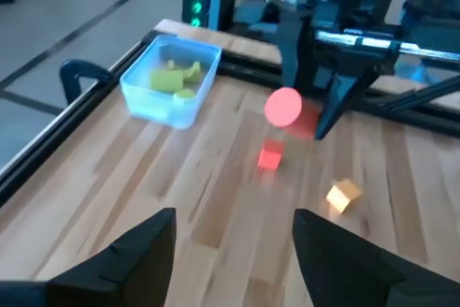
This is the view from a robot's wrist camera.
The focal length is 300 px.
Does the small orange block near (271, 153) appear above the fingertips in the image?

yes

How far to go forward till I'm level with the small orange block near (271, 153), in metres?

0.339m

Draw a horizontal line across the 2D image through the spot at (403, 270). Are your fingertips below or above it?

above

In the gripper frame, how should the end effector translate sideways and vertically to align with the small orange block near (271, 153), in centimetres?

7.7cm to the right, then 7.3cm down

